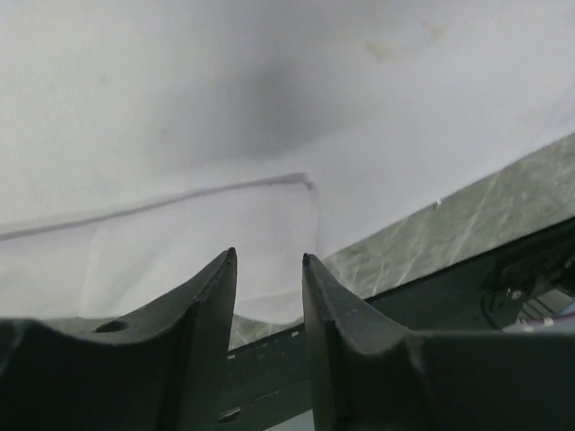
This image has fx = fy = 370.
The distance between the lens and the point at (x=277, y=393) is 32.3 centimetres.
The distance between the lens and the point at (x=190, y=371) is 8.1 centimetres.
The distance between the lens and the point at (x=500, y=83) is 23.3 centimetres.
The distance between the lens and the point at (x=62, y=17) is 14.3 centimetres.
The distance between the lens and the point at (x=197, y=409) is 8.8 centimetres.
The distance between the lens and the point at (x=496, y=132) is 25.1 centimetres.
